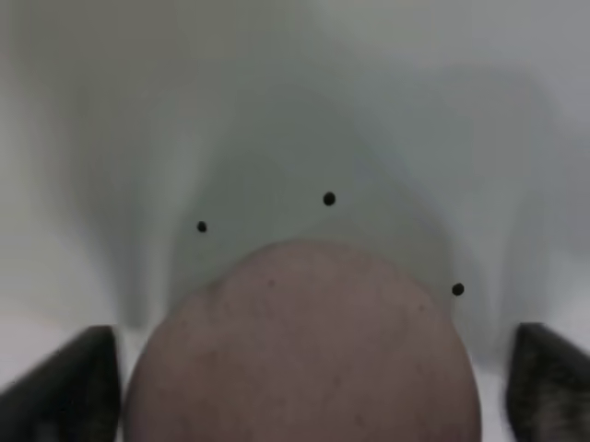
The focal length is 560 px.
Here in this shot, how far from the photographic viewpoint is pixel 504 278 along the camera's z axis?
14.1 cm

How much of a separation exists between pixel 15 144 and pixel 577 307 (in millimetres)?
147

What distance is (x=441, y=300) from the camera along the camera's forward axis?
0.469 feet

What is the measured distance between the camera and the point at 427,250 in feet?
0.463

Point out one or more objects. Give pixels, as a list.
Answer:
- peach (304, 350)

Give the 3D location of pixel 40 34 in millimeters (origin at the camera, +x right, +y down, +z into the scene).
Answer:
(-62, -45, 137)

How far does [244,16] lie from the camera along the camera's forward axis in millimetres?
136

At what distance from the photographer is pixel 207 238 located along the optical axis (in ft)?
0.468

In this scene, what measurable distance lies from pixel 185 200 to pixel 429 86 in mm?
66

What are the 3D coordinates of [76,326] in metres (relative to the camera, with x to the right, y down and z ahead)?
(-0.058, 0.028, 0.149)

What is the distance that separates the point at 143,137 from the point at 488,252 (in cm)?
9.0

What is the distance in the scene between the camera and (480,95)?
0.136m

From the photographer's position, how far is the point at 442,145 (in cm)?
13.8

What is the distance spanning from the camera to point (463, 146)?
13.7 centimetres
